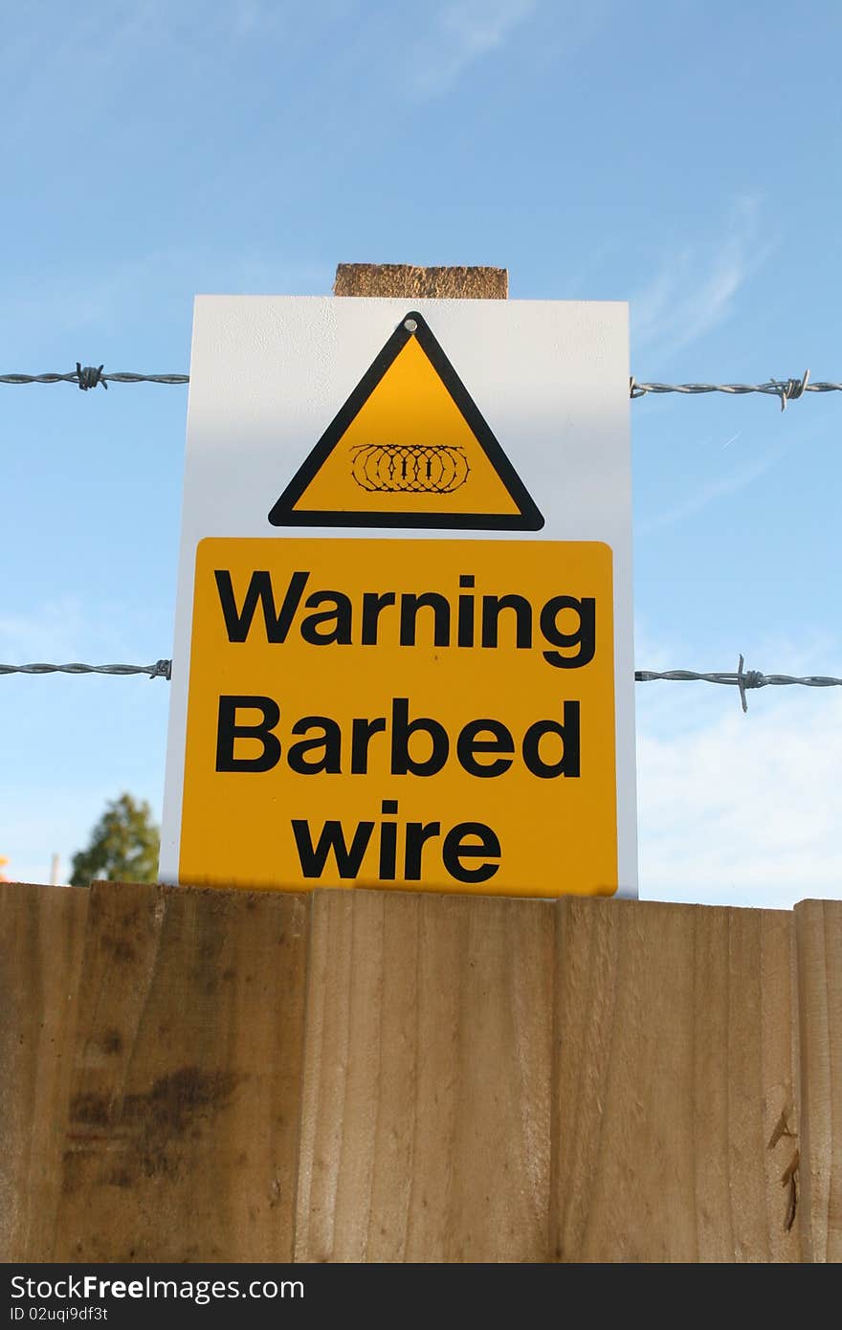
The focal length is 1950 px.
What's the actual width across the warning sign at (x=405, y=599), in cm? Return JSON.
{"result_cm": 21.0}
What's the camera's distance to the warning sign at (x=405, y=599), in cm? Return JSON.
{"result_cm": 91.3}
